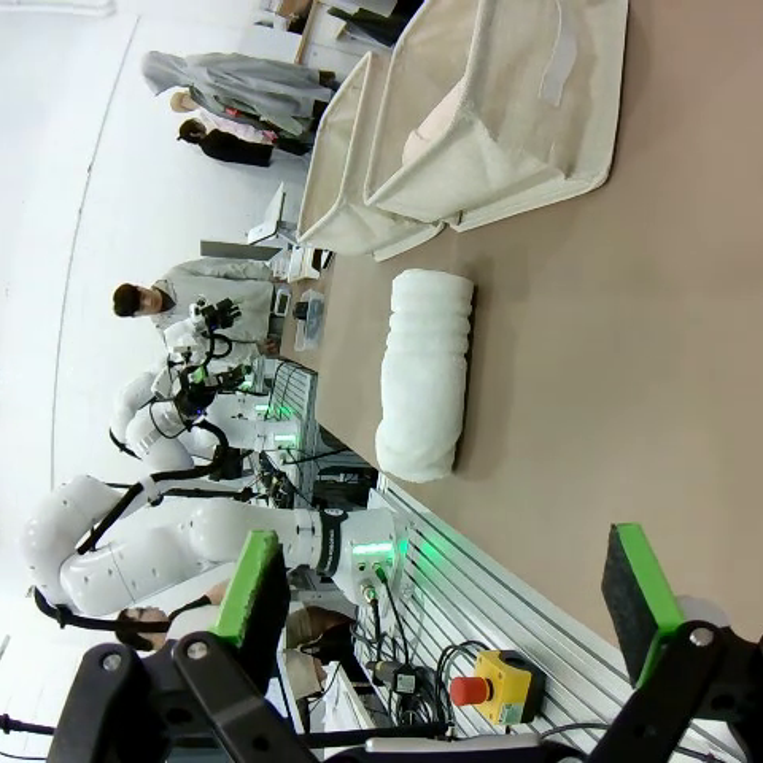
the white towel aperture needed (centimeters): 8.5
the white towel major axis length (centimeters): 21.2
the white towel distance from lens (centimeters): 55.1
